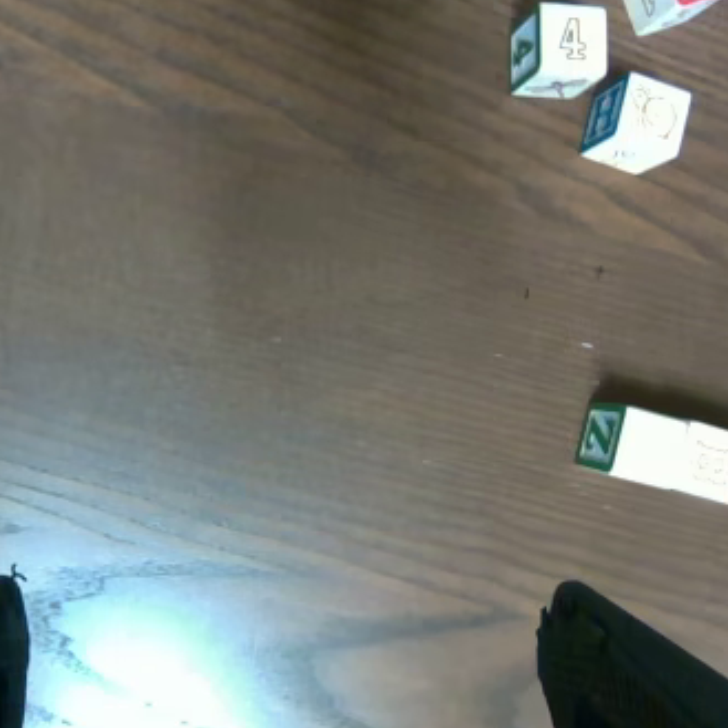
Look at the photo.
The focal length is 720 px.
Input: Is the whitish block located at 558,38 to the gripper's left or to its right?
Output: Right
Input: Ignoring left-right and up-down, how far ahead of the fingers along the tool axis is the whitish block located at 558,38?
Output: Approx. 10.1 inches
Input: wrist camera vertical offset from the gripper axis to the whitish block located at 558,38
Output: 2.5 inches up
